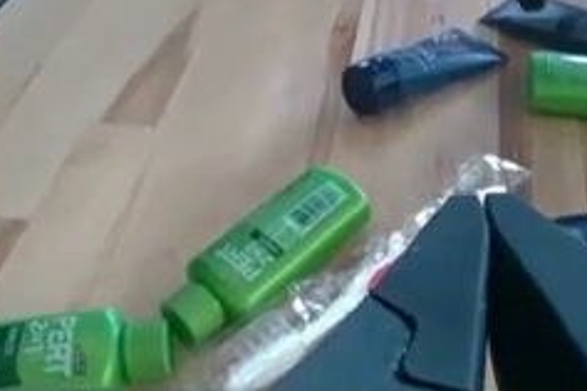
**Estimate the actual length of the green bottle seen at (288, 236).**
9.6 centimeters

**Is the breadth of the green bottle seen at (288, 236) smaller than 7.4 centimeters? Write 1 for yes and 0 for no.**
1

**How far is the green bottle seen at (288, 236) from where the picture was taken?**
34.1 centimeters

